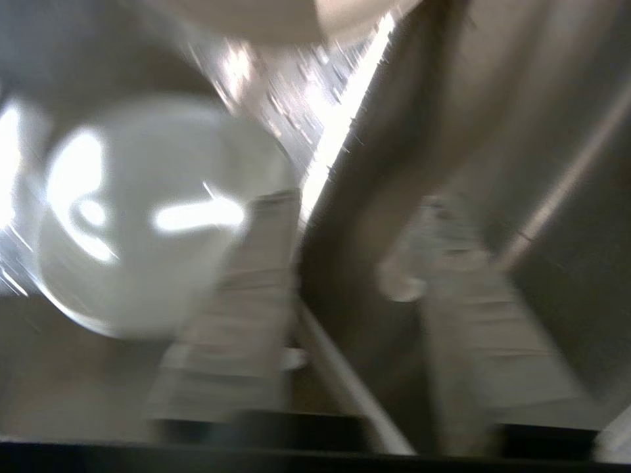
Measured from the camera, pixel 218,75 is 21.3 cm away.
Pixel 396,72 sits 25.5 cm from the camera.
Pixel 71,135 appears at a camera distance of 19.4 cm.
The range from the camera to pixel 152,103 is 20.3 cm.
